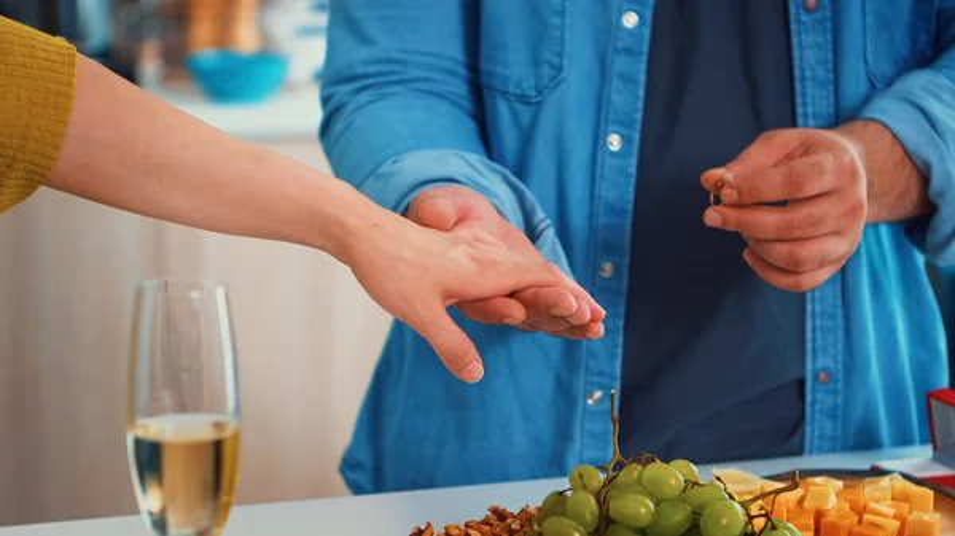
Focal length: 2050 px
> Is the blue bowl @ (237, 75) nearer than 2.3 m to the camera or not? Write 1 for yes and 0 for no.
0
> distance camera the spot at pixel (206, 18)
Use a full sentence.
From the look of it, the spot at pixel (206, 18) is 3.49 m from the camera.
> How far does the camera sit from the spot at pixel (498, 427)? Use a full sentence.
The distance between the lens and the spot at pixel (498, 427) is 1.96 m.
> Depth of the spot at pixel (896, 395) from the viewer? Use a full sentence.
The spot at pixel (896, 395) appears at a camera distance of 2.02 m.
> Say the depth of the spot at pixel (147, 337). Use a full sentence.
Relative to the camera, the spot at pixel (147, 337) sits at a depth of 1.31 m.
